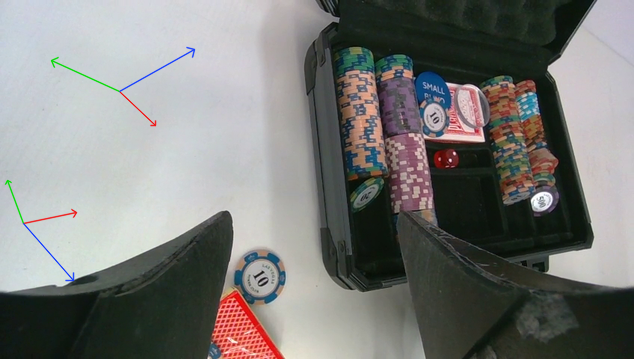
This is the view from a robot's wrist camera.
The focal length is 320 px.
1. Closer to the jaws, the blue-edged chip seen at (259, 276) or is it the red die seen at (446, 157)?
the blue-edged chip
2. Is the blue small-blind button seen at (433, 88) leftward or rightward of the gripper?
right
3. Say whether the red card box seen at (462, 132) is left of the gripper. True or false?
false
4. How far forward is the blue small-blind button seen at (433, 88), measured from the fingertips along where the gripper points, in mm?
198 millimetres
